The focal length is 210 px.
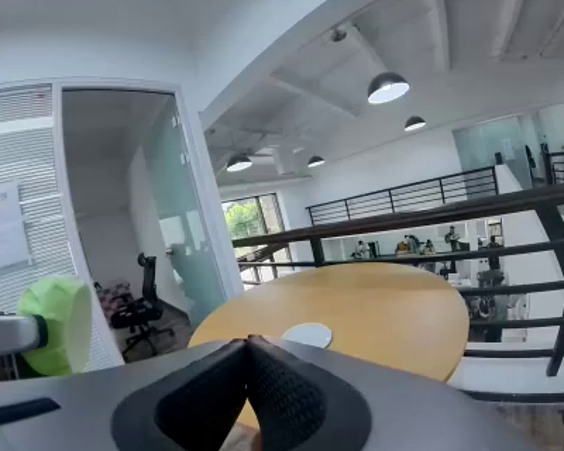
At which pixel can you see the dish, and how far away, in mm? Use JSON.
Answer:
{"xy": [305, 336], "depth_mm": 592}

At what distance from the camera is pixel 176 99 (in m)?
1.476

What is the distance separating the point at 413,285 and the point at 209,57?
6.952 ft

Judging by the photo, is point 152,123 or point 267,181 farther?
point 267,181

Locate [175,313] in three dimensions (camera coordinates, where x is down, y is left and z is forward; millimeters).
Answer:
(1344, 1583, 2809)

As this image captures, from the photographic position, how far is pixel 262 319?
31.16 inches

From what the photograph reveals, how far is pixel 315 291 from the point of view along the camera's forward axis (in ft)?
3.127

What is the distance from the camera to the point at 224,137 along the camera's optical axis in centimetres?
455.1

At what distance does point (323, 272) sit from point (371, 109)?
240.41 inches

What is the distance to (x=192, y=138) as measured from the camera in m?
1.541

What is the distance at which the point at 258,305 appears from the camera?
0.939m

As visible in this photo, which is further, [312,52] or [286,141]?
[286,141]

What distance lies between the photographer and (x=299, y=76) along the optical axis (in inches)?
146.23

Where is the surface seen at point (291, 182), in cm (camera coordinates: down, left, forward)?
(-139.4, -30.9, 685.7)

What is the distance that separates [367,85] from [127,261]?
21.240 ft

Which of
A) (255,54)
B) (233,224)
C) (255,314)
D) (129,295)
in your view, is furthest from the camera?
(233,224)

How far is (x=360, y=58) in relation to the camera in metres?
3.481

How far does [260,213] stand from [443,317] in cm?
600.5
